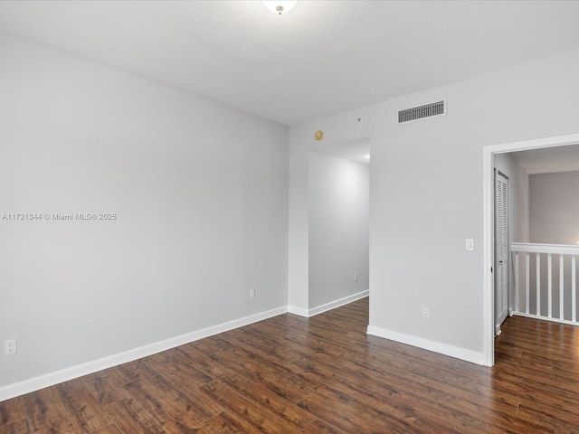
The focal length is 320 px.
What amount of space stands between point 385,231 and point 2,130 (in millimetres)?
3889

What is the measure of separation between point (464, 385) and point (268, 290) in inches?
108

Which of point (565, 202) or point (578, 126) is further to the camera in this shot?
point (565, 202)

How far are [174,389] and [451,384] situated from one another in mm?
2397

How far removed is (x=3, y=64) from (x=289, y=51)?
2316 millimetres

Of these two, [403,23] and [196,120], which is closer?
[403,23]

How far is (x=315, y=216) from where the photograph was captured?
16.2ft

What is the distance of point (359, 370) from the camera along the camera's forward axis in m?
3.08

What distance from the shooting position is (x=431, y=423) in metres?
2.26

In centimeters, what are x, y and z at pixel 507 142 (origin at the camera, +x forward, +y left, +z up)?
(314, -213, 73)

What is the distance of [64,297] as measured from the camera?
9.48 feet

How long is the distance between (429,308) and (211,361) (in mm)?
2447

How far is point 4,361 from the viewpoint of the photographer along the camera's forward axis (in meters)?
2.58

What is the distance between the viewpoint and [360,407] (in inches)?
97.0

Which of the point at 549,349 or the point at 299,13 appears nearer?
the point at 299,13

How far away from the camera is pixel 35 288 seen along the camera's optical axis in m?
2.74

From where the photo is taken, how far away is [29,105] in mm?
2705

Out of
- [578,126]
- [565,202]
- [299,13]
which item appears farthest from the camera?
[565,202]

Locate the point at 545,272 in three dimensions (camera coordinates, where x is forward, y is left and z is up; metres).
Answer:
(7.48, -5.96, -1.29)

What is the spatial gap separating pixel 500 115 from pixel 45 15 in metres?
4.00

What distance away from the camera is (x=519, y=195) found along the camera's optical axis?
19.7 ft

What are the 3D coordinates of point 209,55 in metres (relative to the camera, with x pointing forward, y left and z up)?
(2.94, 0.73, 1.47)

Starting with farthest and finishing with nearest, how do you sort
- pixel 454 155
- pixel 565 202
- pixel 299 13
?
pixel 565 202 > pixel 454 155 > pixel 299 13
